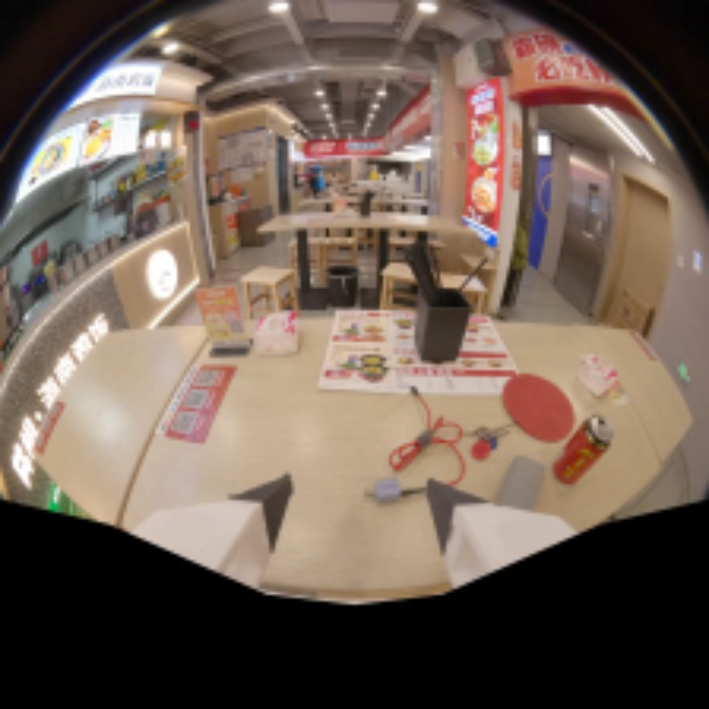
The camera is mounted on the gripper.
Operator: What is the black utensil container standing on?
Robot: It is standing on the printed sheet with food pictures.
Operator: What is the true 3D distance from the dark holder at (444, 324) to the pale wooden table at (302, 416) in centimetres?
Robot: roughly 30.3 cm
Operator: Estimate the camera's range to the small grey plug at (390, 492). Answer in centimetres.
Robot: About 31.6 cm.
Operator: Depth reading at the red disc at (539, 406) in centimetres?
Robot: The depth is 43.7 cm.
Operator: From where the camera is, is the spot at pixel (495, 295) the more distant one compared to the dark holder at (444, 324)?
Robot: yes
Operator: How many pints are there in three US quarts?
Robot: Six pints
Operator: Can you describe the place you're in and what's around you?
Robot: I'm at a pale wooden table in what looks like a food court, with a lit food counter on the left and more tables and stools ahead. Various items are spread over the table, including a printed sheet with food pictures, a coiled cable and a drink can. Bright signs and ceiling lights fill the background.
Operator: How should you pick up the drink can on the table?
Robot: Grip its sides gently and keep it upright.
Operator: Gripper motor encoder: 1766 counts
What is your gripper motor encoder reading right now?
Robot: 1766 counts
